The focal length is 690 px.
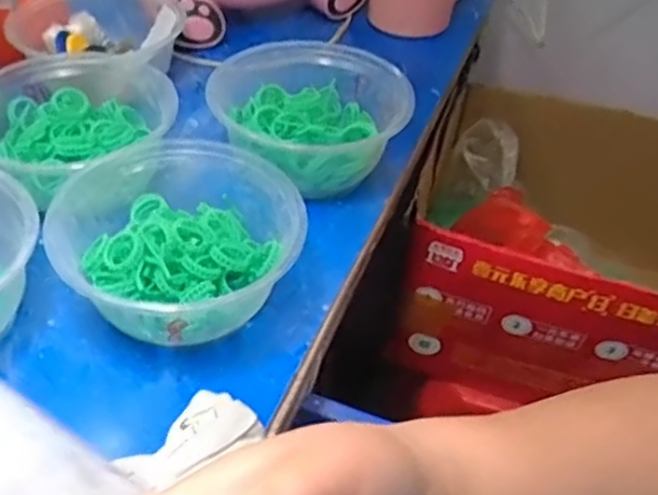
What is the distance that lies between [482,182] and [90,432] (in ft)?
1.743

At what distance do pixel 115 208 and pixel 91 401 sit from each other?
0.388ft

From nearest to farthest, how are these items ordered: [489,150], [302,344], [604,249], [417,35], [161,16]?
1. [302,344]
2. [161,16]
3. [417,35]
4. [489,150]
5. [604,249]

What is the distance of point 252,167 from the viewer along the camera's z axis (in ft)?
1.319

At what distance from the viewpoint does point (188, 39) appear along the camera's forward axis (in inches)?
23.89

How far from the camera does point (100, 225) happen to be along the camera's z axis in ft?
1.284

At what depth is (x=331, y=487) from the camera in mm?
180

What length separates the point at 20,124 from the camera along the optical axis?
0.449 meters

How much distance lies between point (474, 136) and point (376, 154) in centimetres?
33.3

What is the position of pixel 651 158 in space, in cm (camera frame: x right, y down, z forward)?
(36.5, -10.0, 82.8)

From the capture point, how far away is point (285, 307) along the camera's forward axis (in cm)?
40.4

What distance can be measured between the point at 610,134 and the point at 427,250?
334 mm

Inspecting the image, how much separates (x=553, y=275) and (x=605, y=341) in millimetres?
83

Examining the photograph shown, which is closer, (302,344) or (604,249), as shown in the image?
(302,344)

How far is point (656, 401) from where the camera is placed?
0.334 metres

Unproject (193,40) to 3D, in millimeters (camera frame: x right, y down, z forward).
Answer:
(-119, -180, 606)

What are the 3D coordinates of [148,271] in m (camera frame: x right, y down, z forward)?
(-0.096, 0.013, 0.357)

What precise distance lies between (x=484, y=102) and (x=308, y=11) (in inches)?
9.20

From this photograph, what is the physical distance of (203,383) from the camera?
35.5 centimetres

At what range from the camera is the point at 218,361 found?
0.367 metres

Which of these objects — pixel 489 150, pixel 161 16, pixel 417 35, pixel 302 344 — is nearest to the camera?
pixel 302 344

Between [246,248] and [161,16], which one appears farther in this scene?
[161,16]

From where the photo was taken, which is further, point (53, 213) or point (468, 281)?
point (468, 281)
